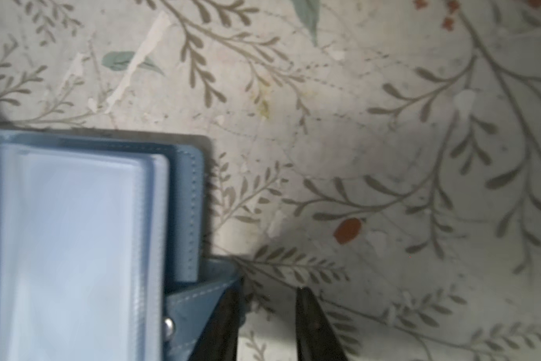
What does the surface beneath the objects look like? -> It is a pale surface decorated with a pattern of leafy branches.
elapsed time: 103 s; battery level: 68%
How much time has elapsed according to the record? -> The elapsed time is 103 seconds.
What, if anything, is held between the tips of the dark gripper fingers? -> Nothing visible between the tips.
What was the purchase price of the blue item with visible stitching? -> Cannot be determined from the photo.
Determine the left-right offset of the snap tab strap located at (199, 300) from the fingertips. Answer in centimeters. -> left: 2.6cm
